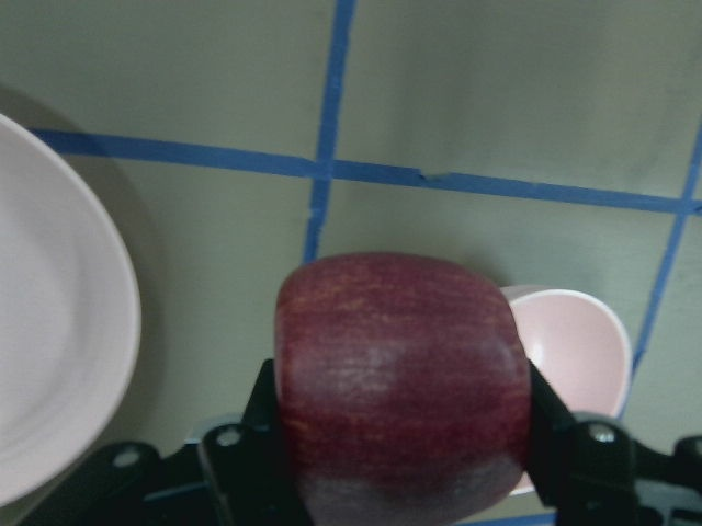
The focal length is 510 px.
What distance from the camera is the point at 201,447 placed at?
0.335 feet

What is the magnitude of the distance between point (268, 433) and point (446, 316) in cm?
5.0

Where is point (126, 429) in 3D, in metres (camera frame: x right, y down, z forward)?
(-0.123, 0.089, 0.271)

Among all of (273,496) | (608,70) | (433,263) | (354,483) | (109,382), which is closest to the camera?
(273,496)

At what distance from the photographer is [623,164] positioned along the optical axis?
0.313m

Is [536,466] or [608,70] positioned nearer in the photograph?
[536,466]

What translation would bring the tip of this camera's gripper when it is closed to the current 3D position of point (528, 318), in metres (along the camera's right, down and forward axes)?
(0.092, -0.004, 0.156)

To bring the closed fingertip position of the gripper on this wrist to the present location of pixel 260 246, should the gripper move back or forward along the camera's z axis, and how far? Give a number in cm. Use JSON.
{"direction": "forward", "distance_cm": 10.5}

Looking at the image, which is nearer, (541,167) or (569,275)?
(541,167)

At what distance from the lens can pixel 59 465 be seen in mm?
237

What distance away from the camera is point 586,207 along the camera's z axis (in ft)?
1.029

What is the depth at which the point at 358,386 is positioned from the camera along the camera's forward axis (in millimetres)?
119

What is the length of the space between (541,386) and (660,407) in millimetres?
313

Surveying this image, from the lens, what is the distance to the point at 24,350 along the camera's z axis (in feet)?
0.798

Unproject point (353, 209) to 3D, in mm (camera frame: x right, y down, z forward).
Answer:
(-3, -27, 273)

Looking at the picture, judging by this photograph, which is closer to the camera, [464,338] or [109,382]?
[464,338]

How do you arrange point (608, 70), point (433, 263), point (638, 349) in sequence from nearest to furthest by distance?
point (433, 263)
point (608, 70)
point (638, 349)

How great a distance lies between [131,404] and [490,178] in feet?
0.755

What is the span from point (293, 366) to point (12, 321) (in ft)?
0.613

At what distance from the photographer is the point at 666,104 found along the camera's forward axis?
12.19 inches

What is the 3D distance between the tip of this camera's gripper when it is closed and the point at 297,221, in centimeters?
13.0

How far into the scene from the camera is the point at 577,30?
281 mm

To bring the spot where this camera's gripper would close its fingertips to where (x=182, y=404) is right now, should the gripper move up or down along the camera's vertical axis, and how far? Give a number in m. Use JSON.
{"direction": "down", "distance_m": 0.039}

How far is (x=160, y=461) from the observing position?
0.350 ft

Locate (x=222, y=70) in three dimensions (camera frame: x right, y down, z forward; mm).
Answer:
(-64, -89, 238)

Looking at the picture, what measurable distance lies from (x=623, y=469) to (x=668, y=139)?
0.945ft

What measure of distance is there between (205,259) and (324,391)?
0.159 m
